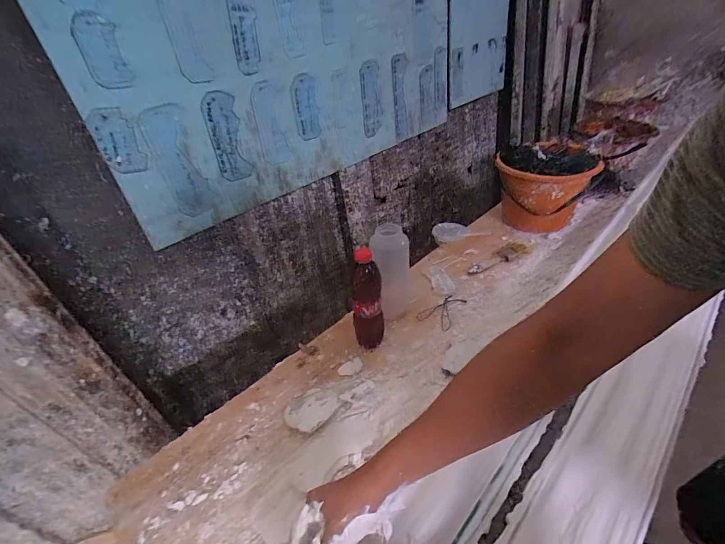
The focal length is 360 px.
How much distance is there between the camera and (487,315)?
803 mm

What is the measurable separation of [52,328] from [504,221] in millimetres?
1089

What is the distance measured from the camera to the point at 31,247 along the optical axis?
0.792 m

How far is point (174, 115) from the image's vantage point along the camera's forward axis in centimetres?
81.5

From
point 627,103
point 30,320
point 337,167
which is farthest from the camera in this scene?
point 627,103

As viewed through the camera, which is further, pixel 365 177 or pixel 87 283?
pixel 365 177

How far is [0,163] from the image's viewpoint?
0.694 m

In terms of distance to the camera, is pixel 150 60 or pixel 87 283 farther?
pixel 87 283

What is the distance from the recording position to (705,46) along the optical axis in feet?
5.284

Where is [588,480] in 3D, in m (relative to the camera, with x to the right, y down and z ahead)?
(0.300, 0.278, 0.477)

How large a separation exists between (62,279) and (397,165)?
117.6 cm

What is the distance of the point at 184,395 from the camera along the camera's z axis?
116.5 centimetres

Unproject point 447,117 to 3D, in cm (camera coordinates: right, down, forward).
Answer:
(38.4, -70.0, 162.8)

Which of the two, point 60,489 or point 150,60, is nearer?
point 150,60

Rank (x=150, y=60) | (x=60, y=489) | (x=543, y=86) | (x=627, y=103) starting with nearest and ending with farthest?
(x=150, y=60), (x=60, y=489), (x=627, y=103), (x=543, y=86)

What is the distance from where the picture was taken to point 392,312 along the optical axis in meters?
0.841

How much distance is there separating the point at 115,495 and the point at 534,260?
1009mm

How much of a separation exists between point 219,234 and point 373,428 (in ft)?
2.462

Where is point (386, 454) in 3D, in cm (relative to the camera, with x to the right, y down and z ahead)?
(2.6, 20.1, 39.4)

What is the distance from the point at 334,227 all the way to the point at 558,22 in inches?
58.71

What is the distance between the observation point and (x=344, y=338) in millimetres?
794

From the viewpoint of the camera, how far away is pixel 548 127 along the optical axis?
6.263 ft

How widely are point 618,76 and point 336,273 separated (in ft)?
4.819
